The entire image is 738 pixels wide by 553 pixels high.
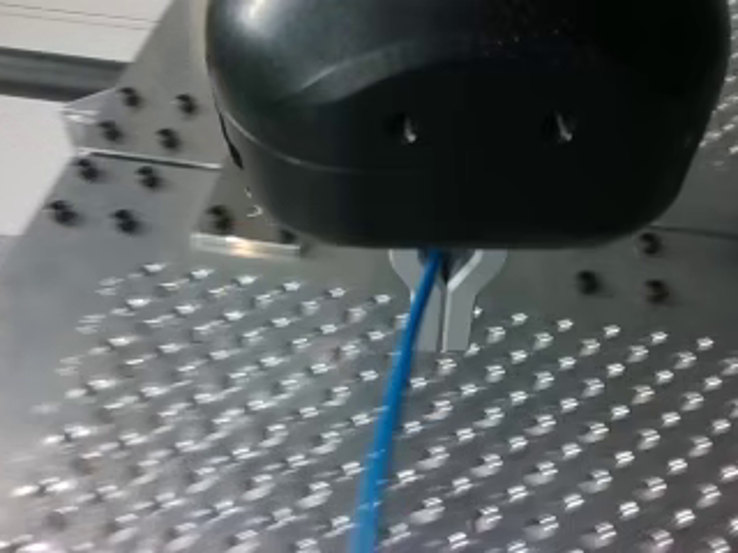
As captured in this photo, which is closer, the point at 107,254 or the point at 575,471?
the point at 575,471

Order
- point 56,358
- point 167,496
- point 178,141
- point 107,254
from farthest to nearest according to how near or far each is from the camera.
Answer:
point 178,141
point 107,254
point 56,358
point 167,496

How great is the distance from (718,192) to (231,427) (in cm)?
27.3

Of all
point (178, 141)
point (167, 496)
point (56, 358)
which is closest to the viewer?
point (167, 496)

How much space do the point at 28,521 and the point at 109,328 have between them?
3.17 inches

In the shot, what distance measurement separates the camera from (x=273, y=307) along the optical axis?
0.296m

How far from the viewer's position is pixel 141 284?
0.301m

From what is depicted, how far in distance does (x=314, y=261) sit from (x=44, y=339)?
11.3cm

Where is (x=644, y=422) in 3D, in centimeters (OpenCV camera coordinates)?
(10.7, 5.7, 26.8)

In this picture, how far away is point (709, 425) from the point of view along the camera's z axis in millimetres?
269

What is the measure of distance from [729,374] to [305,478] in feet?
0.589

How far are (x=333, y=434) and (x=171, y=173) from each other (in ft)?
0.538

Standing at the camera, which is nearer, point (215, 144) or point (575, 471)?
point (575, 471)

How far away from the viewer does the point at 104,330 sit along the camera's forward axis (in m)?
0.284

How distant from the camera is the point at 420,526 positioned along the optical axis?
237 millimetres

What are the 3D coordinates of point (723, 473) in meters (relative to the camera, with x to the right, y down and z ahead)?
(0.132, 0.073, 0.256)

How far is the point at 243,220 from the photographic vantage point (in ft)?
1.058

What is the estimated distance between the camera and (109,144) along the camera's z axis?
0.360 m

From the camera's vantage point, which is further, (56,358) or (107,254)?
(107,254)

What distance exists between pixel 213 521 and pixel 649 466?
158 millimetres

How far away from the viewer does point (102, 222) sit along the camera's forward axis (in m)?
0.324

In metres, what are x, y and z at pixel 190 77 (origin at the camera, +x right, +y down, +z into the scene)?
(-0.100, -0.112, 0.402)

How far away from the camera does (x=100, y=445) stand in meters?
0.251
